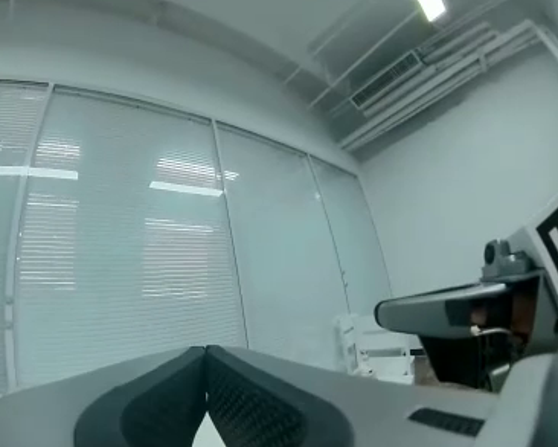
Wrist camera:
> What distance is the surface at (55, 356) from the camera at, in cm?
50.7 centimetres
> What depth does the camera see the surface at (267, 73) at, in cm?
268.2 centimetres
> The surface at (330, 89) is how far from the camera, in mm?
2834 millimetres
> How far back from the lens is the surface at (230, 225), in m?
1.359 metres
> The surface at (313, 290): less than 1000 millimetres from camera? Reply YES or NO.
NO
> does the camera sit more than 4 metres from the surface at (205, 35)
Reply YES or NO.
NO
